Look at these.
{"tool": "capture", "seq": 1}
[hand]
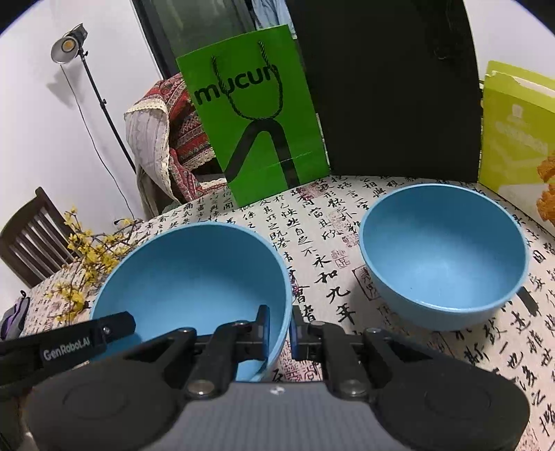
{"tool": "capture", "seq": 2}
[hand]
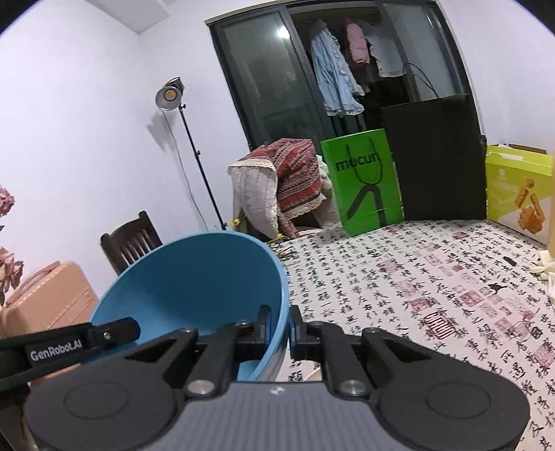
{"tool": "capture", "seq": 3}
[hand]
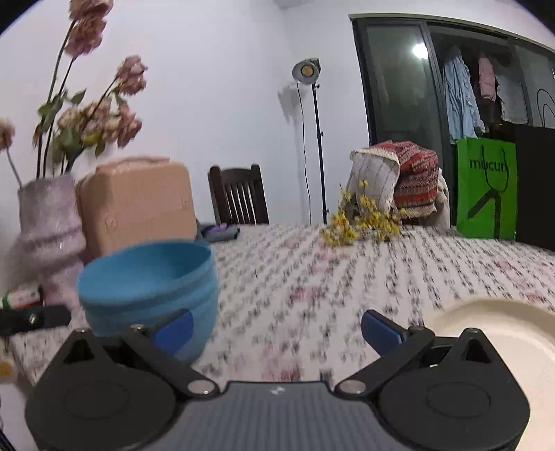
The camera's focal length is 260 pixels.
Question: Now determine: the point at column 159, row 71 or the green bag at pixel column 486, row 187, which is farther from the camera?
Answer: the point at column 159, row 71

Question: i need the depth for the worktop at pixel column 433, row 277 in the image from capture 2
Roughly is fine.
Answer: Roughly 43 centimetres.

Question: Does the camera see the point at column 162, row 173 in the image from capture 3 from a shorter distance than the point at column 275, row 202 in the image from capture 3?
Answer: Yes

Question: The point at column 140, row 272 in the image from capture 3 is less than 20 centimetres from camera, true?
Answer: No

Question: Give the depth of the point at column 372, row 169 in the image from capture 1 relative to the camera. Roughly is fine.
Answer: Roughly 39 centimetres from the viewpoint.

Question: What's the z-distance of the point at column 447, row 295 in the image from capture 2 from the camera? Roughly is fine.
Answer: Its depth is about 37 centimetres.

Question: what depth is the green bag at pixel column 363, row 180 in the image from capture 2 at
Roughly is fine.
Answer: Maybe 65 centimetres.

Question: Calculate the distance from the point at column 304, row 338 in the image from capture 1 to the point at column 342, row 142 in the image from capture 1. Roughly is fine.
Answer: approx 36 centimetres

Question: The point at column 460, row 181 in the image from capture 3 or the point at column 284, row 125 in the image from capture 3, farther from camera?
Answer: The point at column 284, row 125 in the image from capture 3, by depth.

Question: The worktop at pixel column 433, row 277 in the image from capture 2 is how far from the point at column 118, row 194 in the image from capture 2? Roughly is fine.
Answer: Around 135 centimetres, point to point.

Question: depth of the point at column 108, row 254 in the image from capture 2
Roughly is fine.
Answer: Its depth is about 91 centimetres.

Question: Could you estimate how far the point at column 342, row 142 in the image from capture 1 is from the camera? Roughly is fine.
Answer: I'd say 38 centimetres.

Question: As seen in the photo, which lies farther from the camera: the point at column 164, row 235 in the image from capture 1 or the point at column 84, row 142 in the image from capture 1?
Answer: The point at column 84, row 142 in the image from capture 1 is further away.

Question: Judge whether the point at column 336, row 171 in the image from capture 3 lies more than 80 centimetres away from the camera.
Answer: Yes

